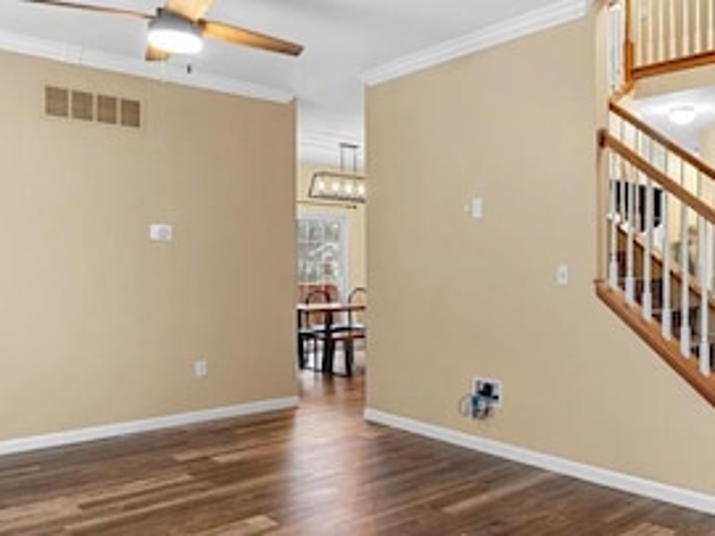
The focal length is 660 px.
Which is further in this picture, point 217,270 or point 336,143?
point 336,143

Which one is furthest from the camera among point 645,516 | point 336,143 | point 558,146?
point 336,143

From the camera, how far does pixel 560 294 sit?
3844mm

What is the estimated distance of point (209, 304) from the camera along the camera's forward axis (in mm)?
5740

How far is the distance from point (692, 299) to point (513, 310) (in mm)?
1244

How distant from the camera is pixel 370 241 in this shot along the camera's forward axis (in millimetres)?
5463

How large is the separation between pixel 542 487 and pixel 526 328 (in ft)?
3.22

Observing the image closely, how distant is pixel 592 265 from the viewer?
3.64m

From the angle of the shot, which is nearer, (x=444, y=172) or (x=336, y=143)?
(x=444, y=172)

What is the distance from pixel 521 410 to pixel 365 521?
1328 millimetres

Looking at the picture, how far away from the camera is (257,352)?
595 centimetres

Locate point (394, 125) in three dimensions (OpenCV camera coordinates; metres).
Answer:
(0.36, -1.12, 5.23)

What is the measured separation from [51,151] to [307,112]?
2491 millimetres

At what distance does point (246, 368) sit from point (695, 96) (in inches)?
176

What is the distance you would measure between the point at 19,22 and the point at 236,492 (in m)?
3.24

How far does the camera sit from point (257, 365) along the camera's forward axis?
5.95m

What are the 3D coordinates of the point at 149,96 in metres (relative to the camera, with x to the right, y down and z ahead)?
(-1.47, -1.31, 5.47)

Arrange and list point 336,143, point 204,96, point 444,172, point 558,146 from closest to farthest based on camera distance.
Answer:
point 558,146, point 444,172, point 204,96, point 336,143

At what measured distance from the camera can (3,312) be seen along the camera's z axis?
5.03 m

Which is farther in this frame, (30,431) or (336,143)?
(336,143)

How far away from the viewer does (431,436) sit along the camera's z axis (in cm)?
481

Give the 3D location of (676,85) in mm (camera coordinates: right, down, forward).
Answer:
(2749, -1565, 5152)

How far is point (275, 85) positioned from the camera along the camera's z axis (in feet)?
19.3
